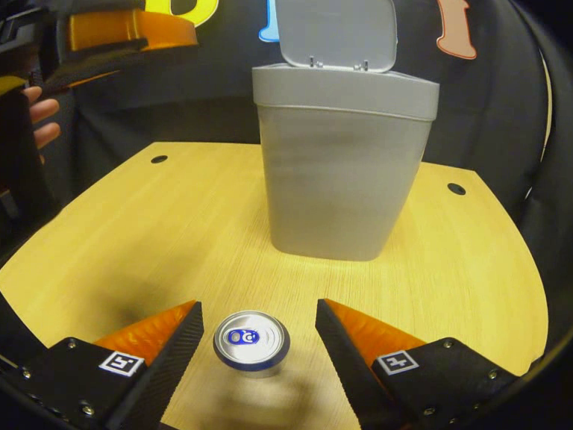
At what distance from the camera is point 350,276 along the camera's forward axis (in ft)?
1.066

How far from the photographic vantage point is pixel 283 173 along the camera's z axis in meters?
0.262

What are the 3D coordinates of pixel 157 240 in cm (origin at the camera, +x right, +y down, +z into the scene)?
(-22.2, 5.2, 36.6)

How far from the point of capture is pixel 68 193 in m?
0.745

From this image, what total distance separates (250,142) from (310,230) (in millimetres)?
502

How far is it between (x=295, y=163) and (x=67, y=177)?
1.075 m

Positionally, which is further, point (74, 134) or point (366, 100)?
point (74, 134)

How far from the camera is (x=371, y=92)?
0.180 metres

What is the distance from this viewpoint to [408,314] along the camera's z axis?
266mm

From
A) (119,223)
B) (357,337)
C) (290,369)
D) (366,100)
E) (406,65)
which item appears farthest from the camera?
(406,65)

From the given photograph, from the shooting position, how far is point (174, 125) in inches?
27.00

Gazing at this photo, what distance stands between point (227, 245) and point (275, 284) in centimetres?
11.0

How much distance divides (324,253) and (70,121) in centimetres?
104.4

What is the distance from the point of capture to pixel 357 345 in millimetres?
94

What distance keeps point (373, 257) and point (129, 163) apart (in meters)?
0.734

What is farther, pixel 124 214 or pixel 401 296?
pixel 124 214

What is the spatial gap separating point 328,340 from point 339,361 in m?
0.022

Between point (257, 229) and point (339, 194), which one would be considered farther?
point (257, 229)

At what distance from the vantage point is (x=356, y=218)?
0.291 metres

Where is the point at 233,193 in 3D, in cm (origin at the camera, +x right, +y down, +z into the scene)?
(-11.1, -5.0, 48.4)

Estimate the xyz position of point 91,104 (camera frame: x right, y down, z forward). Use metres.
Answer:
(-0.737, -0.479, 0.579)

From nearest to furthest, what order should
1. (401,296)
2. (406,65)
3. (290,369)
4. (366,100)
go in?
(366,100) < (290,369) < (401,296) < (406,65)

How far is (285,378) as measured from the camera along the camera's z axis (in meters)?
0.204
